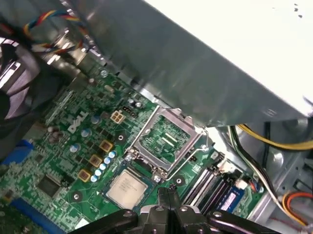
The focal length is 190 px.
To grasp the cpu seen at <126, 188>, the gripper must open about 0.03 meters.
